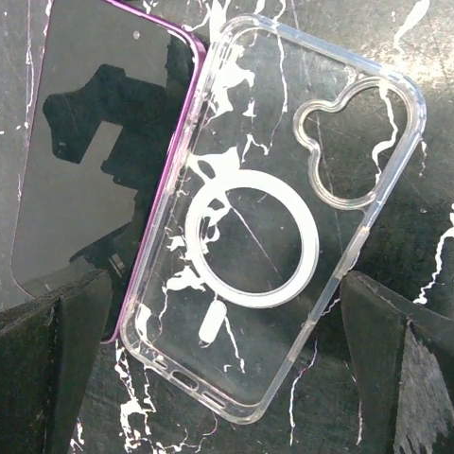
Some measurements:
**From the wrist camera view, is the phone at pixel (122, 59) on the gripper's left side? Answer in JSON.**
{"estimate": true}

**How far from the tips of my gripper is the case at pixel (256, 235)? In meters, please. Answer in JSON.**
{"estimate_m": 0.023}

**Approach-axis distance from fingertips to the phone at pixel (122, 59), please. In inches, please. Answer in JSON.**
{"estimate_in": 2.8}

